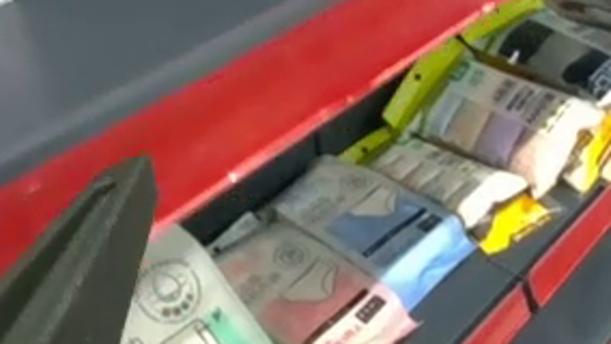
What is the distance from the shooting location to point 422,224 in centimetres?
70.3

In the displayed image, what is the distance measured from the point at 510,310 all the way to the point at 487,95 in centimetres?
26.2

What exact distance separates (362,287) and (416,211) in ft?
0.366

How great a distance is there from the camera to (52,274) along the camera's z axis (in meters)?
0.102

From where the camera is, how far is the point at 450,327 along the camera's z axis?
0.657 metres

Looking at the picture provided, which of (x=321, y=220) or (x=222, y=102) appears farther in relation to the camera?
(x=321, y=220)

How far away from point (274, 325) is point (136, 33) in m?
0.403

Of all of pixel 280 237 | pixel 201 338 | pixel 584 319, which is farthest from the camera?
pixel 584 319

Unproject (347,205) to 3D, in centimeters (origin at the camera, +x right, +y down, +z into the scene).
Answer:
(4.7, 3.6, 74.0)

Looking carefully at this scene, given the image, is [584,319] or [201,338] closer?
[201,338]

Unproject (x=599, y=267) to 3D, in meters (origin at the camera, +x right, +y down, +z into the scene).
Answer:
(0.503, 0.164, 1.157)

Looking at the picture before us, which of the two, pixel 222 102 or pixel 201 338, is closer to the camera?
pixel 222 102

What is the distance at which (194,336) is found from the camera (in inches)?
22.21

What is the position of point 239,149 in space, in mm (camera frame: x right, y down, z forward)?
(-23, -8, 268)

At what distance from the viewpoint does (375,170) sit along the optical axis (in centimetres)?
79.2

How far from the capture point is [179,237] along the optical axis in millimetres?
601

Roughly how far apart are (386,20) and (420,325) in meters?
0.417

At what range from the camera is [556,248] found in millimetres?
727

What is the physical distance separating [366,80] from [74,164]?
12.6cm

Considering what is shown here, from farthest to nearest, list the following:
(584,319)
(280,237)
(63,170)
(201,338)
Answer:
(584,319), (280,237), (201,338), (63,170)

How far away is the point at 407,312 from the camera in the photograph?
0.651 metres

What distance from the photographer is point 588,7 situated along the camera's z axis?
38.61 inches

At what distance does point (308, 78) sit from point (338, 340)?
1.257ft
